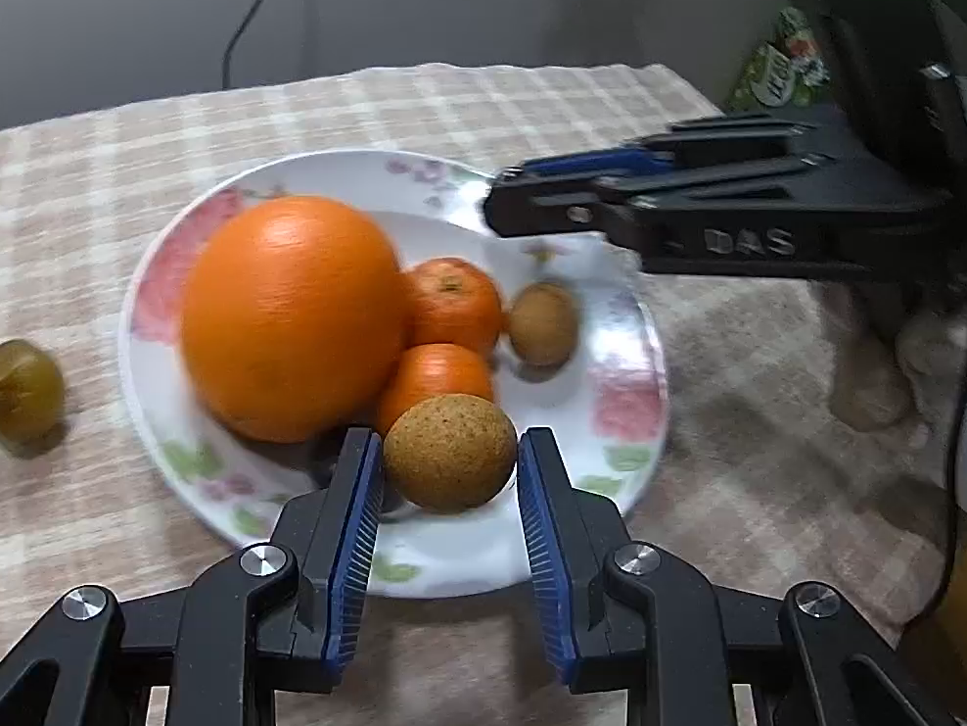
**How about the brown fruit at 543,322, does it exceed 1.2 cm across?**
Yes.

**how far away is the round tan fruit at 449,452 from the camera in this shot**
Around 11.4 cm.

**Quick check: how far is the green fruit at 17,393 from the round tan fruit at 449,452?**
Around 13.4 cm.

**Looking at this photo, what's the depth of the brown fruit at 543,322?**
Around 20.0 cm.

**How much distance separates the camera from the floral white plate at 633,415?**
Around 18.5 cm.

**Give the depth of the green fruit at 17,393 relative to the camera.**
Around 14.5 cm.

